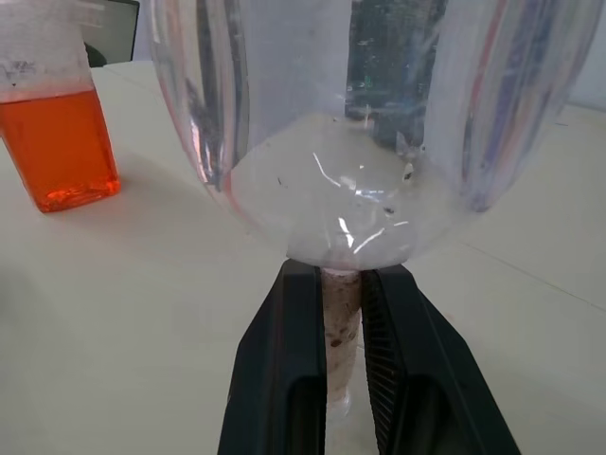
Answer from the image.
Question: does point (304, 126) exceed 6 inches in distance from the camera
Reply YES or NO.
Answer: NO

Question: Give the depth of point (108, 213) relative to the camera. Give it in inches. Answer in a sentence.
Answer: The camera is separated from point (108, 213) by 9.0 inches.

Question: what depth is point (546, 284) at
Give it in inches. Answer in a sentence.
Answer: The depth of point (546, 284) is 7.4 inches.

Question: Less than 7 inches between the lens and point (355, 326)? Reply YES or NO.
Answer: YES

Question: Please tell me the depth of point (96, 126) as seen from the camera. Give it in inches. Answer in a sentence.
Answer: The depth at point (96, 126) is 9.2 inches.

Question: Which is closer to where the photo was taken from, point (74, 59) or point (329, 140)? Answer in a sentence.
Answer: Looking at point (74, 59) and point (329, 140), the camera sits closer to point (329, 140).

